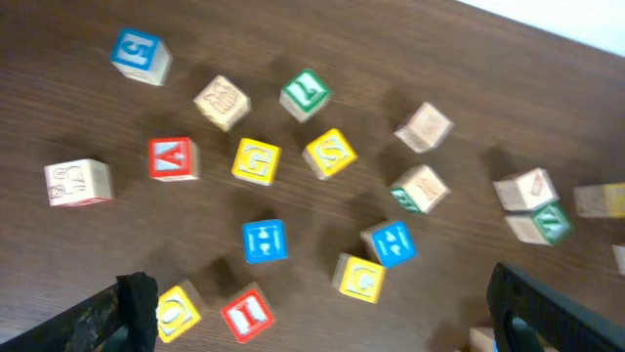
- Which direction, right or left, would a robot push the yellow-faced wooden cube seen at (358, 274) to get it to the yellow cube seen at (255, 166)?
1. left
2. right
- 1
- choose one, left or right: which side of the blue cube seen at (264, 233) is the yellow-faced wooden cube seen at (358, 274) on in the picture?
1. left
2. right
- 2
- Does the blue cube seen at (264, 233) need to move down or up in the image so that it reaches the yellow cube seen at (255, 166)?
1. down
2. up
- 2
